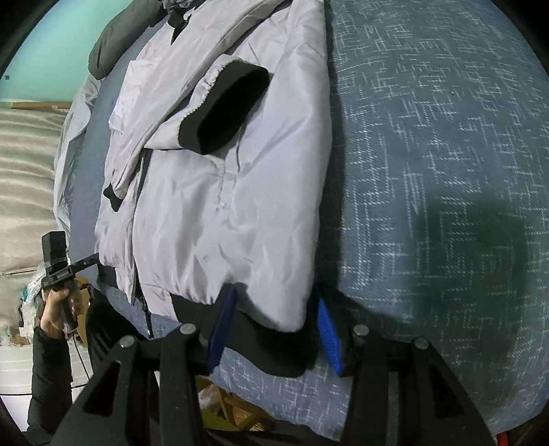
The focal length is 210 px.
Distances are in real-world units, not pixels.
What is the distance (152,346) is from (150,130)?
0.635 feet

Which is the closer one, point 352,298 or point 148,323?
point 352,298

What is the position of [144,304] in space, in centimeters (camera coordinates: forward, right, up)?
(17.9, -13.6, -7.3)

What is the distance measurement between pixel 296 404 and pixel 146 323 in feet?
0.604

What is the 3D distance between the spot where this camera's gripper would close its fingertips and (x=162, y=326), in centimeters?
13.2

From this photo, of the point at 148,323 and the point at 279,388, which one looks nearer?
the point at 279,388

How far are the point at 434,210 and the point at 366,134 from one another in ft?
0.148

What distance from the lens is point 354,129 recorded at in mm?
86

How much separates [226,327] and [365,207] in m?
0.080

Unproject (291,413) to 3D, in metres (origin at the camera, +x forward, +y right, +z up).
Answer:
(0.098, 0.010, -0.115)

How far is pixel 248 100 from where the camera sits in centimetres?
11.0

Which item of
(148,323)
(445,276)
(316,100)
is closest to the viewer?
(445,276)

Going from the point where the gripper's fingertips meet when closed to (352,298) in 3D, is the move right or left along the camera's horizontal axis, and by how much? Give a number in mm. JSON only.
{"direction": "right", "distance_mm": 33}

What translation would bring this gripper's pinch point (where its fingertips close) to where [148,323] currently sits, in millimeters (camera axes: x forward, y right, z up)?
(53, -139, -61)

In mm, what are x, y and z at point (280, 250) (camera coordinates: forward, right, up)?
(87, 2, -7)

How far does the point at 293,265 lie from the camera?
8.4 cm

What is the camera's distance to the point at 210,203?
0.121m

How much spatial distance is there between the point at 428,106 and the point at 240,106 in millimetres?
104

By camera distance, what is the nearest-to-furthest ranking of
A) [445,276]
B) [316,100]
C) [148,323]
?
[445,276] → [316,100] → [148,323]

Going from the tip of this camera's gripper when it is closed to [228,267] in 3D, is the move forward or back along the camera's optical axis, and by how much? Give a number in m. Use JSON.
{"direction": "back", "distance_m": 0.026}

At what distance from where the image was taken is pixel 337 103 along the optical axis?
0.298ft

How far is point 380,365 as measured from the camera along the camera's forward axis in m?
0.051

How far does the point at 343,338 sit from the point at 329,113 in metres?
0.097

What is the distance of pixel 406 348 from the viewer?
0.060 meters

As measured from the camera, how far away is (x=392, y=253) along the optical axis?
0.252 ft

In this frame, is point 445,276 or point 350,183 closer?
point 445,276

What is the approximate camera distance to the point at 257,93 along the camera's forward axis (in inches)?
4.28
